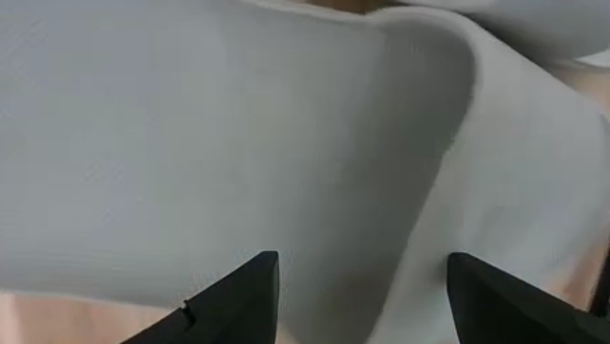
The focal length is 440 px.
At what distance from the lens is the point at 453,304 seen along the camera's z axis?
100 millimetres

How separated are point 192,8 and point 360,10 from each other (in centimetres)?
5.2

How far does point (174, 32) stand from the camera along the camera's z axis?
12.2 centimetres

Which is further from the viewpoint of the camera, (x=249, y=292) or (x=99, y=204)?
(x=99, y=204)

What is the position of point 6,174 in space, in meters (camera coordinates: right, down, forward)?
(-0.077, 0.001, 0.117)

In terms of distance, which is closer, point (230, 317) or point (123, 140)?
point (230, 317)

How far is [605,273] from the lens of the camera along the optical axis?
24.1 centimetres

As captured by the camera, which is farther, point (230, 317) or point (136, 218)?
point (136, 218)

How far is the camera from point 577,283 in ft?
0.77

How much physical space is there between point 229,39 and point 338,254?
0.247 ft

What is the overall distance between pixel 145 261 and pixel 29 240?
0.03 meters

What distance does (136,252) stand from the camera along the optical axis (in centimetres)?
13.5

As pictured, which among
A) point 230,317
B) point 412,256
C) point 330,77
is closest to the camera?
point 230,317

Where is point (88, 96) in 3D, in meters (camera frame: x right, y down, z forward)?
(-0.057, -0.020, 0.119)

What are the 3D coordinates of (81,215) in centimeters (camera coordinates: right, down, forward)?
(-6.3, 1.2, 12.6)

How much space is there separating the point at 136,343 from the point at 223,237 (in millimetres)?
81

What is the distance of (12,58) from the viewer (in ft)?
0.36

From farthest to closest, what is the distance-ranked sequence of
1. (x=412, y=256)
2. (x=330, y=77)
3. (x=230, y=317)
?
(x=330, y=77) > (x=412, y=256) > (x=230, y=317)

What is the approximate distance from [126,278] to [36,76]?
2.44 inches

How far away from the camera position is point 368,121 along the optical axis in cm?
14.1

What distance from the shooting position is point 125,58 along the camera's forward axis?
120 millimetres

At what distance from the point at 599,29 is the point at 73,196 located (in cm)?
15.5

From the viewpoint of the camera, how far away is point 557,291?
0.752 feet
